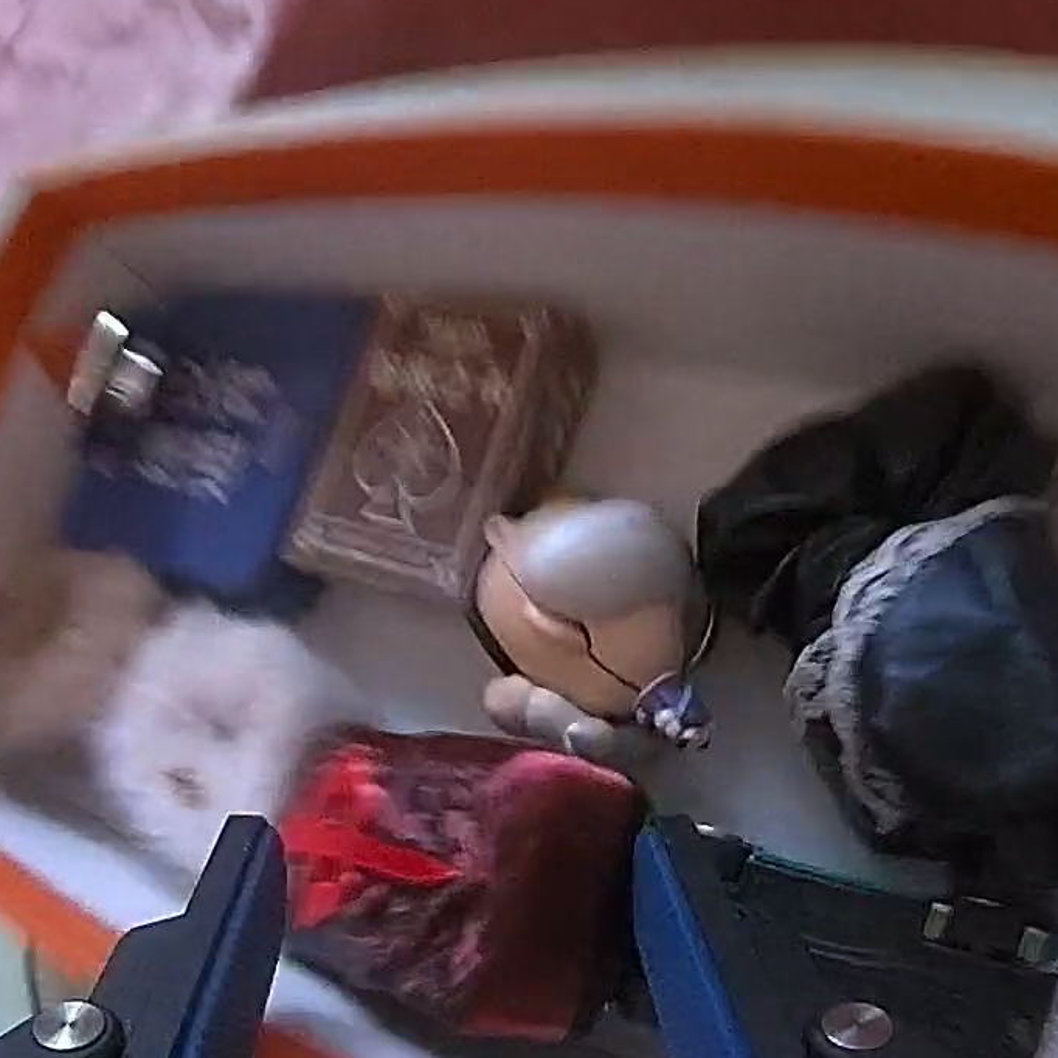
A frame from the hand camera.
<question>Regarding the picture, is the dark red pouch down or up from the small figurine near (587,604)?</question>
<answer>down</answer>
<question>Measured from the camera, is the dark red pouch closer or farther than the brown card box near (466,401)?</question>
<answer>closer</answer>
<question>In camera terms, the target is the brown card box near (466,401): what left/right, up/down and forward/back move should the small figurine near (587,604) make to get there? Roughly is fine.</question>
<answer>left: 18 millimetres, up: 37 millimetres and forward: 31 millimetres</answer>
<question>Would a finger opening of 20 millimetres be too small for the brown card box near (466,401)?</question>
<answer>yes</answer>
